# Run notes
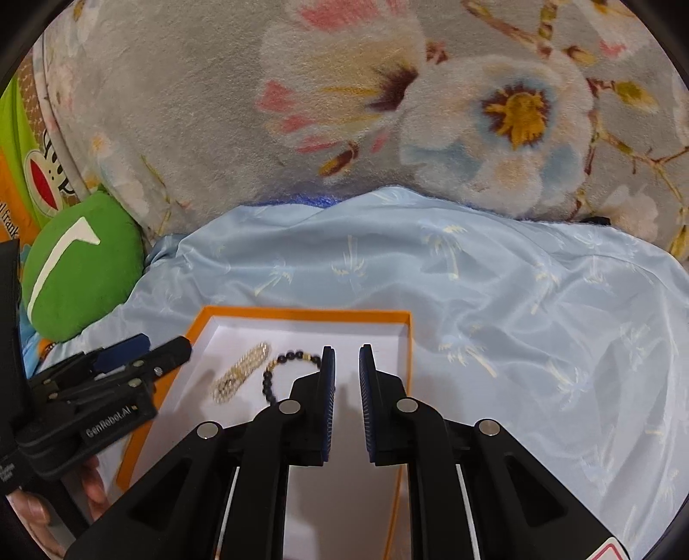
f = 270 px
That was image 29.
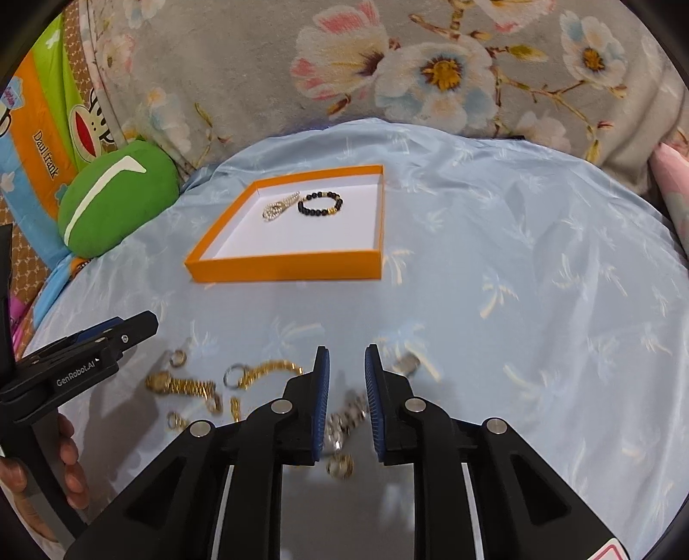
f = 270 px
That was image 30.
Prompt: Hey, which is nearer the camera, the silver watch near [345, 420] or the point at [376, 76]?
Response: Of the silver watch near [345, 420] and the point at [376, 76], the lower depth value goes to the silver watch near [345, 420].

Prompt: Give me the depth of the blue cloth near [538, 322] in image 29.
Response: The distance between the lens and the blue cloth near [538, 322] in image 29 is 0.174 metres.

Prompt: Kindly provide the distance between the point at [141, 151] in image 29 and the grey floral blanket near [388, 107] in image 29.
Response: Going straight from the point at [141, 151] in image 29 to the grey floral blanket near [388, 107] in image 29 covers 0.355 metres.

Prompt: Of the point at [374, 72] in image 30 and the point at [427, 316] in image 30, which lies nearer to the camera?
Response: Checking the point at [374, 72] in image 30 against the point at [427, 316] in image 30, the one with less depth is the point at [427, 316] in image 30.

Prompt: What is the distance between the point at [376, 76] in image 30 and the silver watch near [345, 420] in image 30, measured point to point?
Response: As the crow flies, the point at [376, 76] in image 30 to the silver watch near [345, 420] in image 30 is 0.485 metres.

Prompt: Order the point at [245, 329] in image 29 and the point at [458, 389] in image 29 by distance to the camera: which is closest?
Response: The nearer to the camera, of the point at [245, 329] in image 29 and the point at [458, 389] in image 29, is the point at [458, 389] in image 29.

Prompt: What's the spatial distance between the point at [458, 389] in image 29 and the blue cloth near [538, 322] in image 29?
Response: The distance from the point at [458, 389] in image 29 to the blue cloth near [538, 322] in image 29 is 0.087 metres.

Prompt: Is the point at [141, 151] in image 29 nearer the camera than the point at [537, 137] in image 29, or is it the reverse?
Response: Of the point at [141, 151] in image 29 and the point at [537, 137] in image 29, the camera is closer to the point at [537, 137] in image 29.

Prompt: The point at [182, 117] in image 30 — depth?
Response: Seen from the camera, the point at [182, 117] in image 30 lies at a depth of 0.417 metres.

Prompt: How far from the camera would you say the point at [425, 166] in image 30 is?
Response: The distance between the camera and the point at [425, 166] in image 30 comes out to 0.345 metres.

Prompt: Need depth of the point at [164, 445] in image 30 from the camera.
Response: The point at [164, 445] in image 30 is at a depth of 0.137 metres.

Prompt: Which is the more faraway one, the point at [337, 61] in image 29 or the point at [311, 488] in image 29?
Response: Between the point at [337, 61] in image 29 and the point at [311, 488] in image 29, the one lying at greater depth is the point at [337, 61] in image 29.

